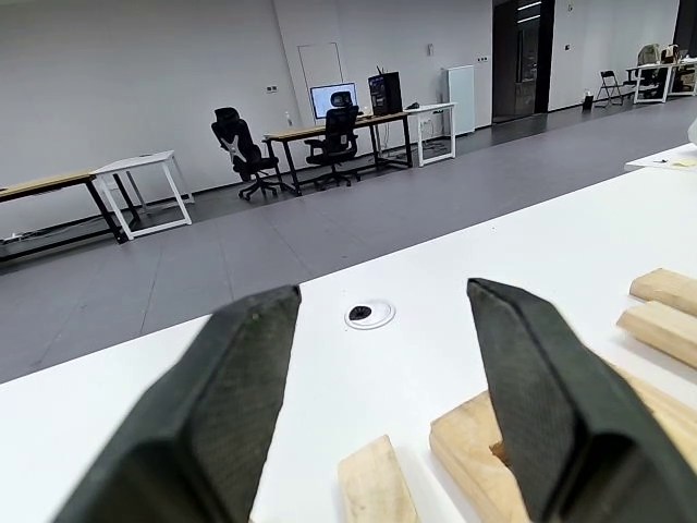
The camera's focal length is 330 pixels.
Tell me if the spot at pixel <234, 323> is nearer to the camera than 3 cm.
No.

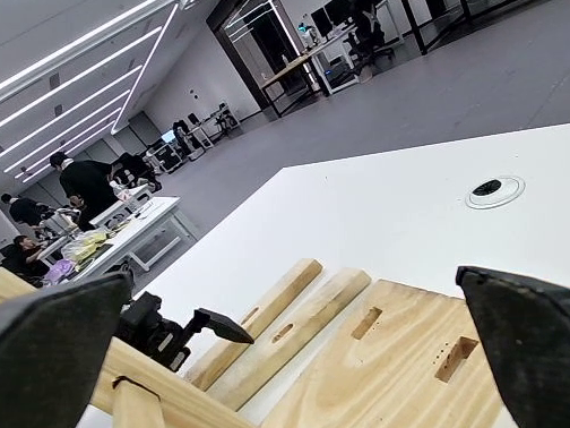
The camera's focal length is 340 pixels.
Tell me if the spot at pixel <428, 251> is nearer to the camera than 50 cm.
Yes.

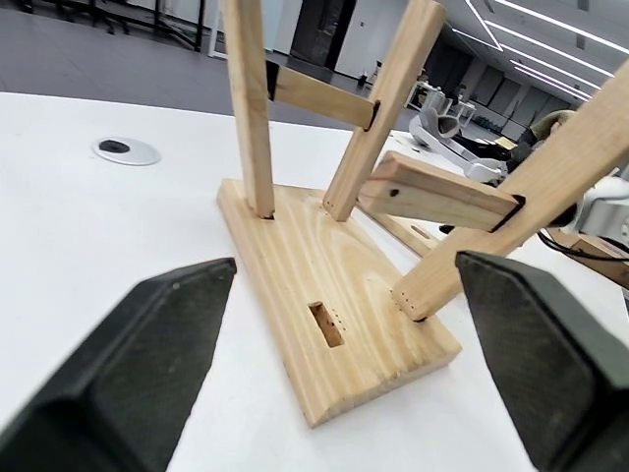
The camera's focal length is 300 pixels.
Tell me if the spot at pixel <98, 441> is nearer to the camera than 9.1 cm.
Yes.

